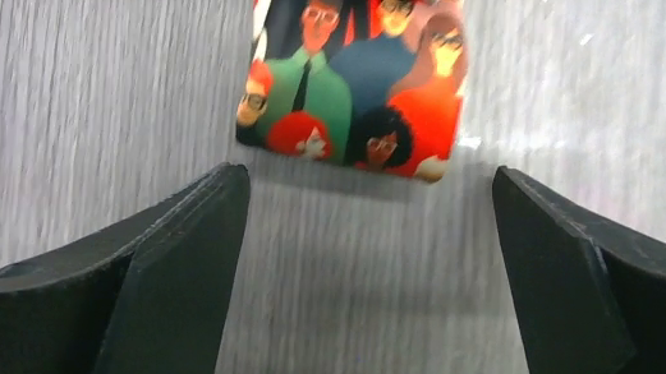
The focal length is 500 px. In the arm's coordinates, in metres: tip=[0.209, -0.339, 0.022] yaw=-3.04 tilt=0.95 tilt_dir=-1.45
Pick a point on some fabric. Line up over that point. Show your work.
Fabric: at (357, 77)
Going straight down, the gripper lands at: (371, 177)
Error right in the picture ≈ -0.003 m
Error up in the picture ≈ 0.027 m
Picture right, in the arm's axes = (cos(yaw), sin(yaw)) = (cos(-3.04), sin(-3.04)) = (-0.995, -0.101)
Picture up, in the arm's axes = (-sin(yaw), cos(yaw)) = (0.101, -0.995)
Move = error right × picture right + error up × picture up = -0.003 × (-0.995, -0.101) + 0.027 × (0.101, -0.995) = (0.006, -0.027) m
New position = tip + move = (0.209, -0.339) + (0.006, -0.027) = (0.215, -0.366) m
Distance to move = √(0.006² + (-0.027)²) = 0.028 m
Lined up before moving (within 0.02 m)? 0.028 ≥ 0.02, so no
